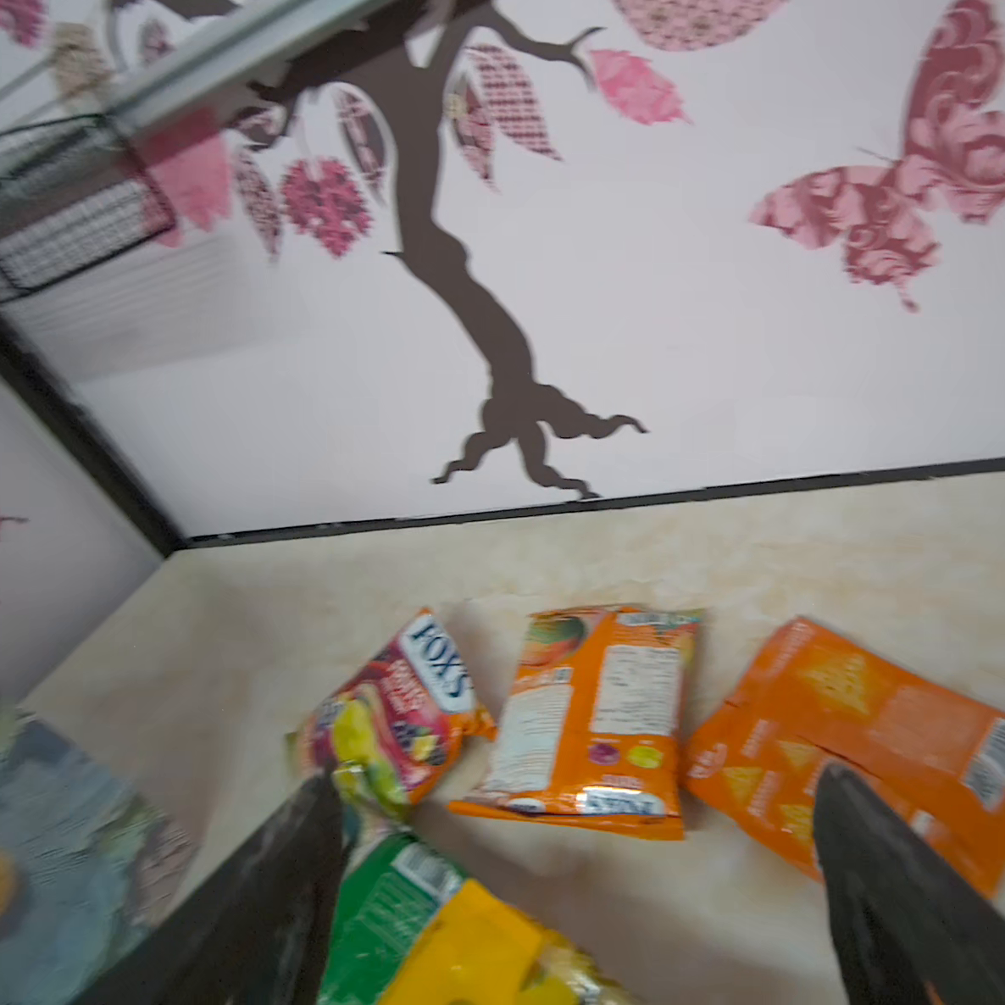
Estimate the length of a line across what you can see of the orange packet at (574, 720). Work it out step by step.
Real span ~ 13.6 cm
Edges: (566, 824), (583, 607)
Span in the image = sqrt((583 - 566)**2 + (824 - 607)**2) = 218 px
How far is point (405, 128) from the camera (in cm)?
45.2
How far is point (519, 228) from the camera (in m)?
0.477
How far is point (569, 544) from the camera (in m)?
0.520
